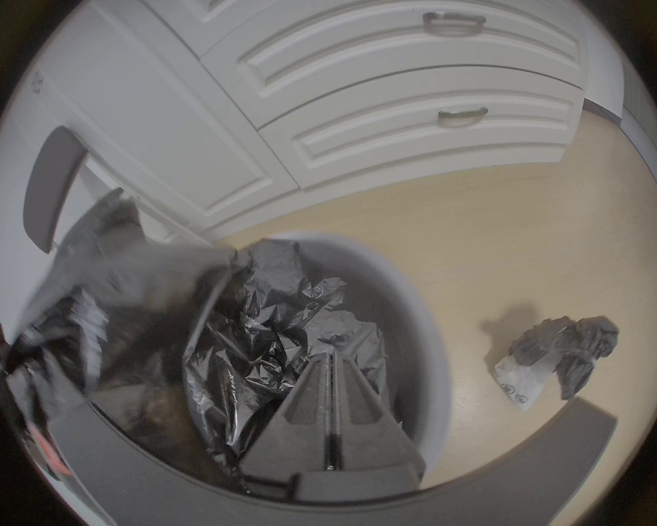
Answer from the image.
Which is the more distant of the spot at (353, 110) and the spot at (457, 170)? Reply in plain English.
Of the spot at (353, 110) and the spot at (457, 170), the one with the larger depth is the spot at (457, 170).
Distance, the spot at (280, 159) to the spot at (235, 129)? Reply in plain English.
Measured point to point, the spot at (280, 159) and the spot at (235, 129) are 117 mm apart.
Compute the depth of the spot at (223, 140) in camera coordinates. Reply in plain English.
In camera coordinates, the spot at (223, 140) has a depth of 299 mm.
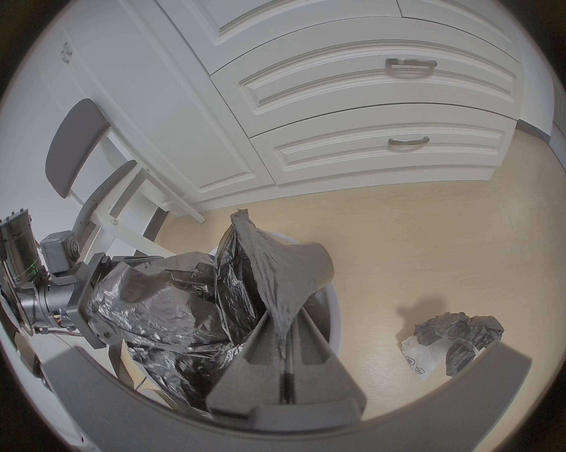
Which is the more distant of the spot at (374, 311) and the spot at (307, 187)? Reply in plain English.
Of the spot at (374, 311) and the spot at (307, 187), the one with the larger depth is the spot at (307, 187).
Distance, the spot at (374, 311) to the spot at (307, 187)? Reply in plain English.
Measured point to point, the spot at (374, 311) and the spot at (307, 187) are 411 mm apart.
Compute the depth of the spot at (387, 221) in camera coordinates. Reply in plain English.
In camera coordinates, the spot at (387, 221) has a depth of 374 mm.
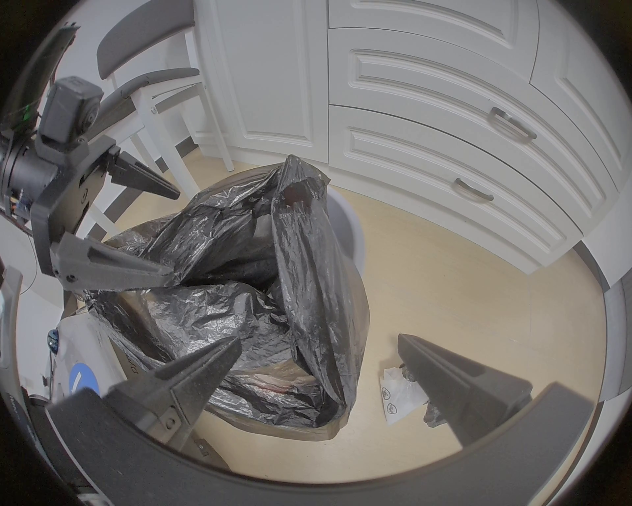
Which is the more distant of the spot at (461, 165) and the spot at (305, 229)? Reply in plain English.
Of the spot at (461, 165) and the spot at (305, 229), the one with the larger depth is the spot at (461, 165).
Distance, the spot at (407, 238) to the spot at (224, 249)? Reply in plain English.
Measured point to point, the spot at (407, 238) and the spot at (224, 249) are 455 mm apart.
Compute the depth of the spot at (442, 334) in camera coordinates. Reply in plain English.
In camera coordinates, the spot at (442, 334) has a depth of 306 mm.
